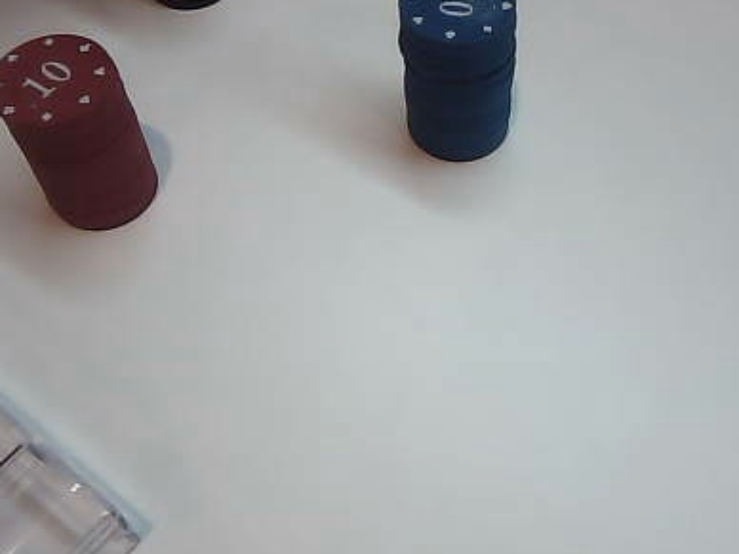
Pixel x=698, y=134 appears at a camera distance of 32.5 cm.
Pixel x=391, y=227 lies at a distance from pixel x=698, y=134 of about 12.2 cm.
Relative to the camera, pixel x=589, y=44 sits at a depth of 35.2 cm.
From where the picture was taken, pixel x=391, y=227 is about 30.9 cm away.
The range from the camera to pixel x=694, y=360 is 27.5 cm.
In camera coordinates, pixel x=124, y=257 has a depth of 30.7 cm.
